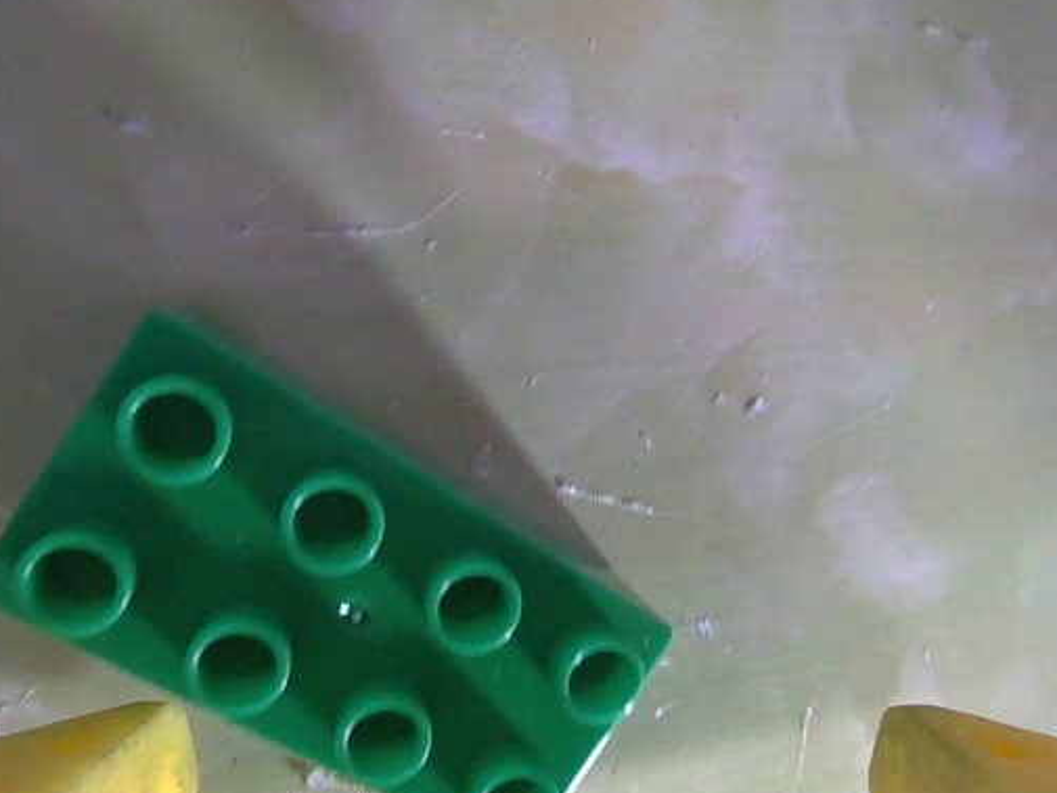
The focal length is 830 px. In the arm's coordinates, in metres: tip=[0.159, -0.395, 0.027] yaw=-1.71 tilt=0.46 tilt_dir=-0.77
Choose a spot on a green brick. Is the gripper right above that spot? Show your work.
Green brick: at (323, 586)
Where the gripper would land: (530, 695)
Offset right in the picture ≈ -0.023 m
Offset up in the picture ≈ 0.015 m
Picture right, in the arm's axes = (cos(yaw), sin(yaw)) = (cos(-1.71), sin(-1.71)) = (-0.139, -0.990)
Picture up, in the arm's axes = (-sin(yaw), cos(yaw)) = (0.990, -0.139)
Move = offset right × picture right + offset up × picture up = -0.023 × (-0.139, -0.990) + 0.015 × (0.990, -0.139) = (0.018, 0.021) m
New position = tip + move = (0.159, -0.395) + (0.018, 0.021) = (0.177, -0.374) m
Length of the move = √(0.018² + 0.021²) = 0.028 m
Lined up (within 0.02 m)? 0.028 ≥ 0.02, so no
